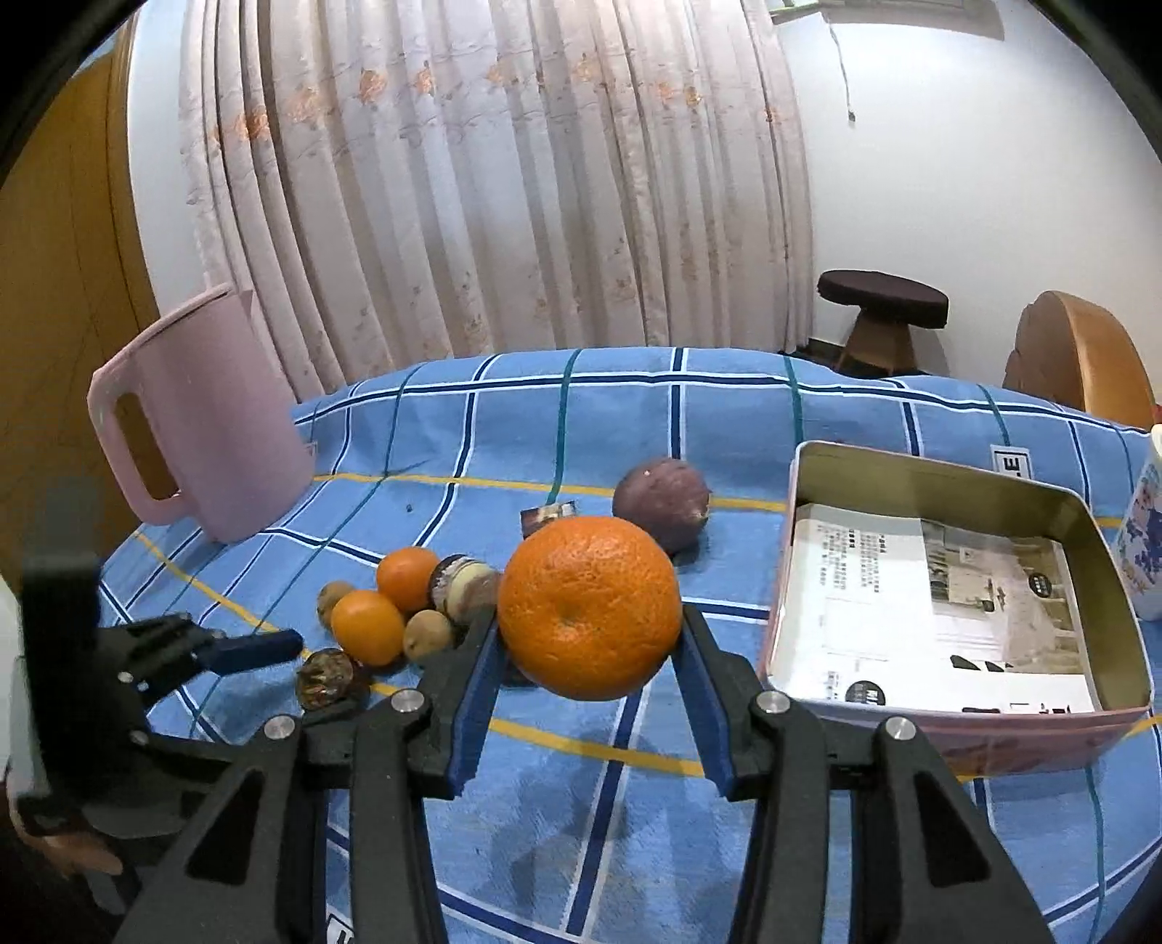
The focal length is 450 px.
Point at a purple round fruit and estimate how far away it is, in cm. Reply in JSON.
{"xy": [663, 496], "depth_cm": 21.3}
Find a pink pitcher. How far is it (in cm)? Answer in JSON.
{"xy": [216, 404], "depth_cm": 26.9}
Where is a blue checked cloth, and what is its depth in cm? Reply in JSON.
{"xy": [587, 827], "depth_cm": 12.9}
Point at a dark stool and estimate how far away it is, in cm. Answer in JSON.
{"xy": [893, 303], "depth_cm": 131.8}
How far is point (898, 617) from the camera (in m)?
0.170
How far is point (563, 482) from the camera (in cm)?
29.2
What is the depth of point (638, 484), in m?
0.219
